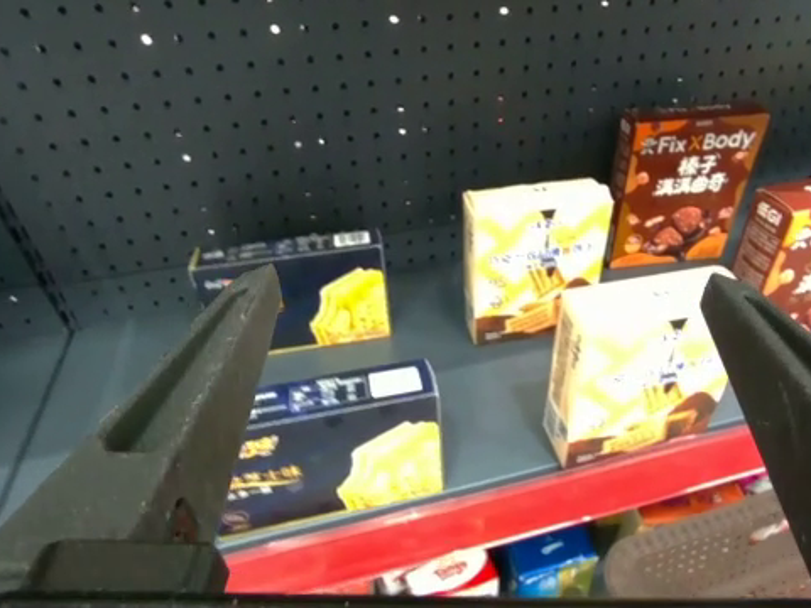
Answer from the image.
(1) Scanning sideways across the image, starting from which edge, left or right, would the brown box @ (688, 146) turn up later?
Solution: left
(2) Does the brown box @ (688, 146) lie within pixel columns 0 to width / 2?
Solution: no
